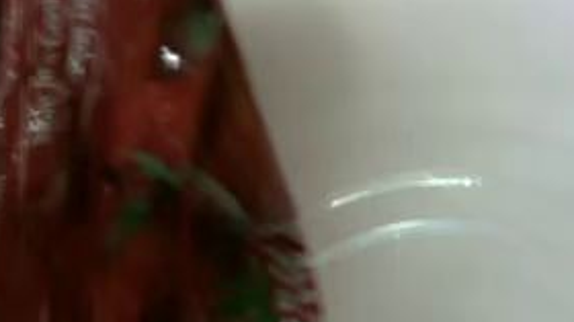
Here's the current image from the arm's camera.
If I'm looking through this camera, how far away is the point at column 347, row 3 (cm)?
Around 9.8 centimeters.

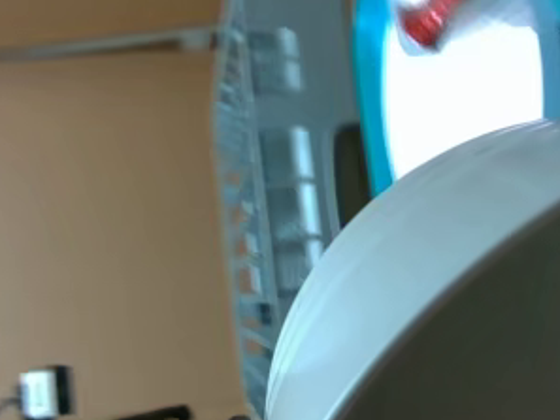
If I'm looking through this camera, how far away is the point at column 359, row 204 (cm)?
Around 57.5 centimeters.

